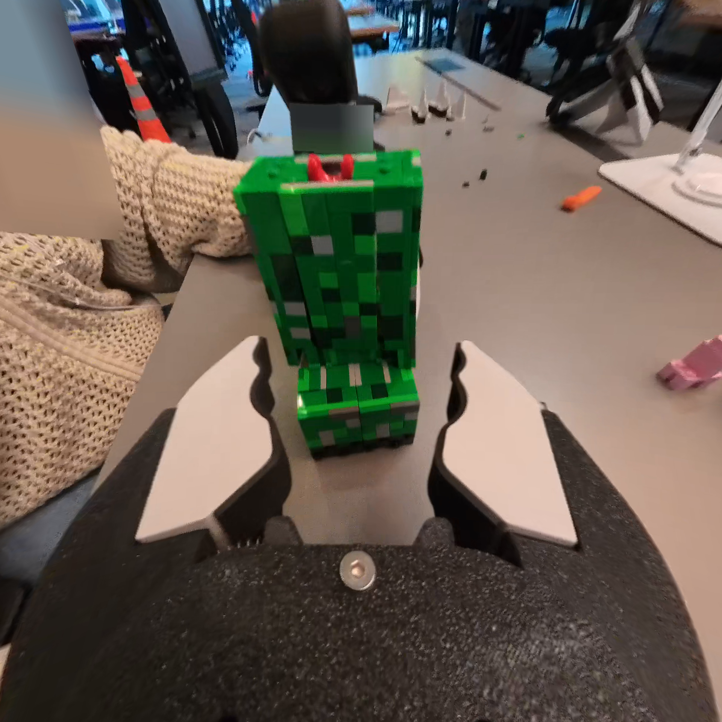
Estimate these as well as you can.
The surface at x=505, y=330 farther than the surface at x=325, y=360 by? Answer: approximately 84 mm
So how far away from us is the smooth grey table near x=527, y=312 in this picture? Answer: approximately 264 mm
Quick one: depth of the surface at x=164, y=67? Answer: approximately 2811 mm
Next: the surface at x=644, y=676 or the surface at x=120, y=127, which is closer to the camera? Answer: the surface at x=644, y=676
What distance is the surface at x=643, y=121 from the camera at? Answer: approximately 457 mm
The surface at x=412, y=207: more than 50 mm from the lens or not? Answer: yep
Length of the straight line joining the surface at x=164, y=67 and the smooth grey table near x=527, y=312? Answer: approximately 4190 mm
